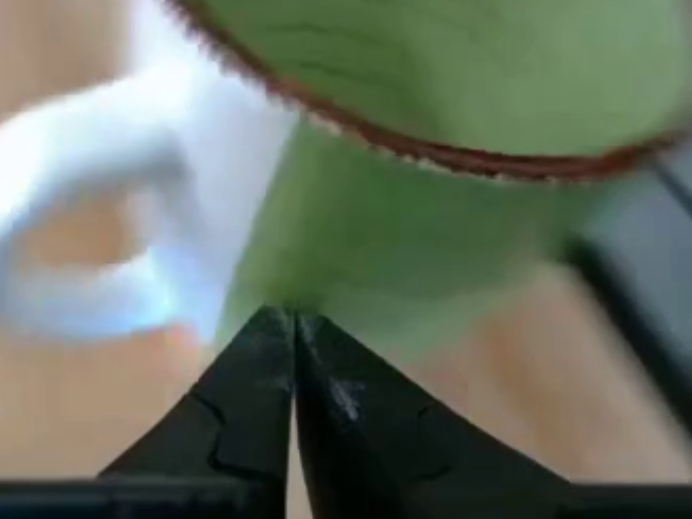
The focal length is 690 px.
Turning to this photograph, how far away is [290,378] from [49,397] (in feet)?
0.29

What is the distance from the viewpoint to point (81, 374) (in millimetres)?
152

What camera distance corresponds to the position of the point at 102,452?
0.14 m

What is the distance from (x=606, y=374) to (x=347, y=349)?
0.478ft

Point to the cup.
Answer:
(446, 74)

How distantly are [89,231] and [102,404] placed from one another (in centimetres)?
4.8

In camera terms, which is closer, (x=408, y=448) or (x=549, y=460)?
(x=408, y=448)

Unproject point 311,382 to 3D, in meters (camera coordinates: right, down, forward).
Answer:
(-0.005, 0.016, 0.088)

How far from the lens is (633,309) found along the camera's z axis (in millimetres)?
237

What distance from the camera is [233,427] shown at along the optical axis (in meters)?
0.07

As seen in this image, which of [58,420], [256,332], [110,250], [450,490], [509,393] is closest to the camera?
[450,490]

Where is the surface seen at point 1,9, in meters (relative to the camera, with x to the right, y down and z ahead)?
(-0.112, -0.081, 0.204)

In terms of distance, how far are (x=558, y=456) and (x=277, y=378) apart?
0.436ft

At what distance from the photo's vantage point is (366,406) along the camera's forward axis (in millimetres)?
77

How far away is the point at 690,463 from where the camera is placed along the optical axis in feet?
0.69

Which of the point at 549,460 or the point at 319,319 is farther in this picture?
the point at 549,460

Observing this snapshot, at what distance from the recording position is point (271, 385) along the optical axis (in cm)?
7.9

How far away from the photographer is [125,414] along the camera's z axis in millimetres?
151
